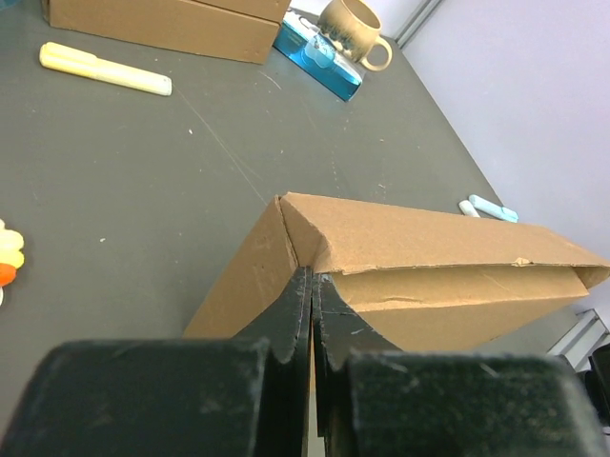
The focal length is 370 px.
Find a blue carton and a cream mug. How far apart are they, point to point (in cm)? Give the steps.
Blue carton: at (299, 40), depth ≈ 56.7 cm
Cream mug: at (348, 23), depth ≈ 57.9 cm
Difference across the image ≈ 8.3 cm
Depth difference = 57.9 - 56.7 = 1.2 cm
Straight-line distance = √(difference across the image² + depth difference²) = √(8.3² + 1.2²) = 8.4 cm
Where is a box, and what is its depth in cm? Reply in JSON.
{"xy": [227, 29], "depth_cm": 46.2}
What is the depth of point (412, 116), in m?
0.71
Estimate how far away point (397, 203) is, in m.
0.54
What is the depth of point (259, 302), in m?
0.18
